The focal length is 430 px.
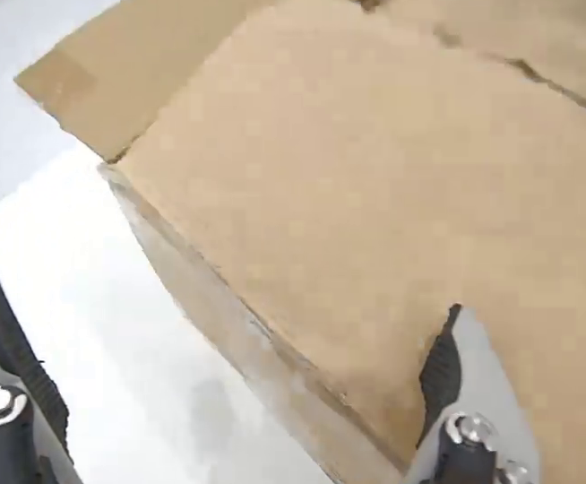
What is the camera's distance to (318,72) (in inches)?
8.10

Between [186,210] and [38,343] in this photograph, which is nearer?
[186,210]

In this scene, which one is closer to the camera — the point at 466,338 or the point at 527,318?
the point at 466,338

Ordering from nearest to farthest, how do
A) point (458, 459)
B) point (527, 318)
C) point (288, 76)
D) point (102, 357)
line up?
point (458, 459)
point (527, 318)
point (288, 76)
point (102, 357)

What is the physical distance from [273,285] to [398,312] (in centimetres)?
4.2

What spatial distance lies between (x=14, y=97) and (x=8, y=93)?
0.05m

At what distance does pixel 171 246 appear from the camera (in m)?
0.18

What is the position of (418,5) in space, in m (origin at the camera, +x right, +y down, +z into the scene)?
(0.069, -0.130, 0.260)

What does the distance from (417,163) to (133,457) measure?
0.802ft

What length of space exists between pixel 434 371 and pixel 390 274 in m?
0.05

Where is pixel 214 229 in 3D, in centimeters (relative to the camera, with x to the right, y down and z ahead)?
(-3.0, -0.5, 16.6)

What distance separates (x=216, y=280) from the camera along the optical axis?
0.16 metres

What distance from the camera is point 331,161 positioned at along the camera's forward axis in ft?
0.58

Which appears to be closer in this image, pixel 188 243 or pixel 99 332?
pixel 188 243

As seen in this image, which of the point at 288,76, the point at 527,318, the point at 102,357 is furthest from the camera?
the point at 102,357

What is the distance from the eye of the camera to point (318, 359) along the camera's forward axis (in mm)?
138

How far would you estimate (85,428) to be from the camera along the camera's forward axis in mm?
271

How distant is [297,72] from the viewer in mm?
207

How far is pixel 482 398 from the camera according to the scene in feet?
0.28

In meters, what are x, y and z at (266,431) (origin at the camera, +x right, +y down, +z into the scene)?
(-0.016, 0.124, 0.271)

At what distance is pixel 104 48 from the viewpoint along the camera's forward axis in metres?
0.23

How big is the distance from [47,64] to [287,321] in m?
0.21

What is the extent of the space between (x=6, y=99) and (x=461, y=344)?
196.5 cm
